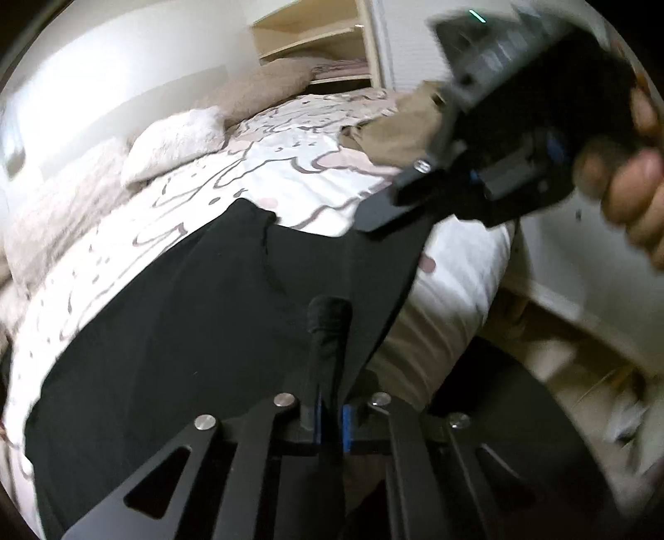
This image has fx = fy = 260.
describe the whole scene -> A wrist-style camera looks at a bed with a white patterned cover, with pillows along the left and back and an open shelf behind it. Black fabric is spread over the near part of the bed, with one part held up by a black gripper at the right. A hand is visible at the right edge, and the floor shows at the lower right.
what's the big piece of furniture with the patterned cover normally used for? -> Sleeping or resting on
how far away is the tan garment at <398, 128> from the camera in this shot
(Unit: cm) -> Approximately 29.9 cm.
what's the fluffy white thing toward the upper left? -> It's a fluffy white pillow.
